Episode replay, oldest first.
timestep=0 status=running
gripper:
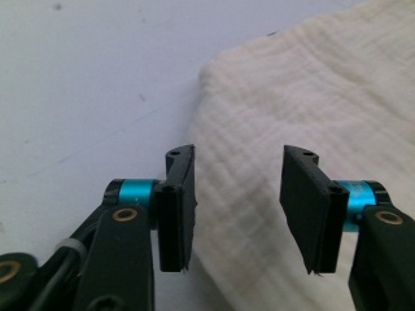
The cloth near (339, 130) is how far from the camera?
16cm.
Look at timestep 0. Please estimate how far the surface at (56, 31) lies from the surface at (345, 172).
19cm.
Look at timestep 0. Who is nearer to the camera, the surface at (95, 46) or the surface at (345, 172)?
The surface at (345, 172).
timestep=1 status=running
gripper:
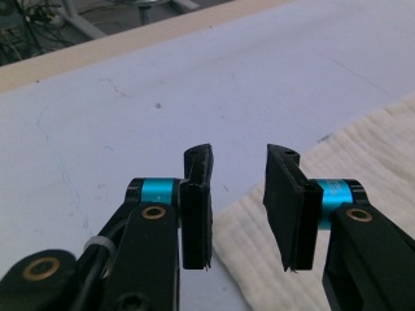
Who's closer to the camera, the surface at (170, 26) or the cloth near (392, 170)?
The cloth near (392, 170).
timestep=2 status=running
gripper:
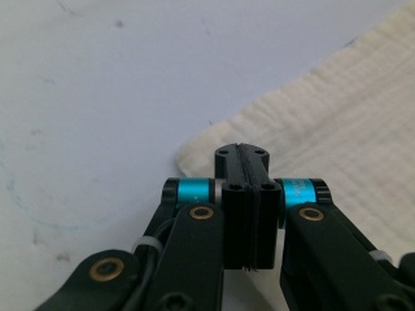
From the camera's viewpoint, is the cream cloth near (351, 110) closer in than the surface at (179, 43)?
Yes.
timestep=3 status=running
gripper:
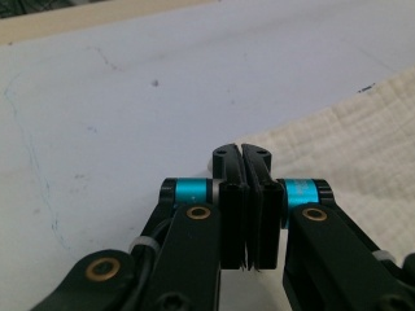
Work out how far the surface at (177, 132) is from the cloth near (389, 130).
15cm.
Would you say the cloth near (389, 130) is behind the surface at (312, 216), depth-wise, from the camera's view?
Yes.
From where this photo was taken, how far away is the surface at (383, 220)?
16cm.
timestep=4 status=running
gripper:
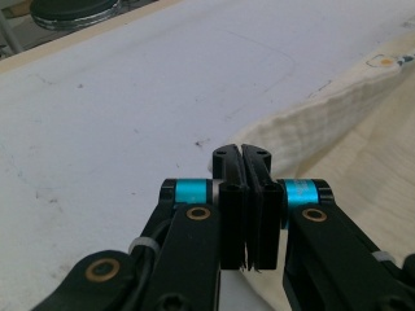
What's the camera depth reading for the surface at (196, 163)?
22cm.
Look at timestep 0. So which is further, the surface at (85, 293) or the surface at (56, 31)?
The surface at (56, 31).
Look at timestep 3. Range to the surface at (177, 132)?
18cm.
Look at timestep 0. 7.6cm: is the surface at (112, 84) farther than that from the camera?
Yes.
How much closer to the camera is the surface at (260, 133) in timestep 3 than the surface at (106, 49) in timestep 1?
12cm.
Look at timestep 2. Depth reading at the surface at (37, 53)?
17cm.
